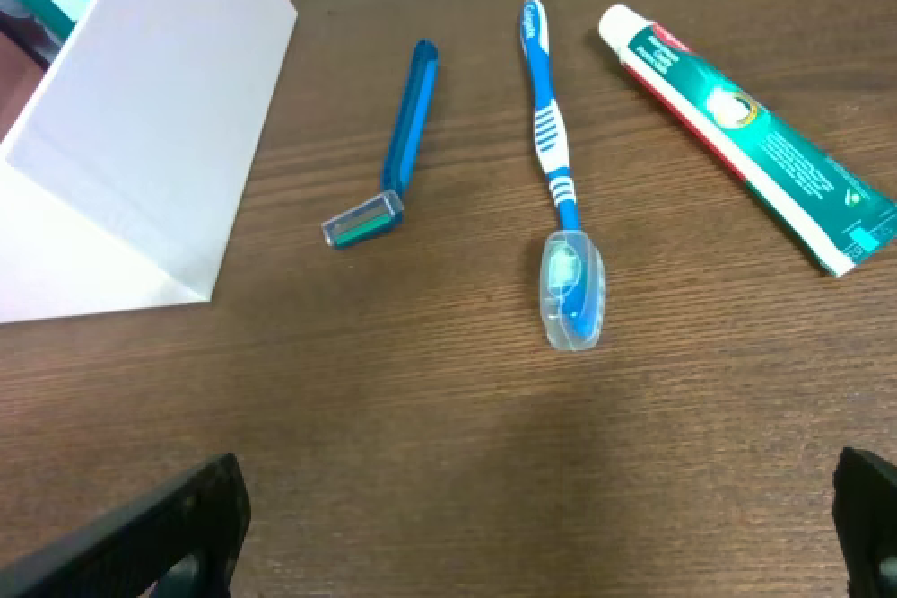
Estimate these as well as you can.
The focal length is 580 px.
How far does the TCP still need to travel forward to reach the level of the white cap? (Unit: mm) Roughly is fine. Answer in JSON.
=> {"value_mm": 193}
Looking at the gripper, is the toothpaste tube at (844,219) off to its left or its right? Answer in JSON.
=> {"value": "right"}
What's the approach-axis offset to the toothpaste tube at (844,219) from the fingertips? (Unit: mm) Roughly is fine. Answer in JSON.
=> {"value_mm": 110}
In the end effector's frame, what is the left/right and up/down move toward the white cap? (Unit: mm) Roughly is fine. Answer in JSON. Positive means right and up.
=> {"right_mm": 39, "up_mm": 65}
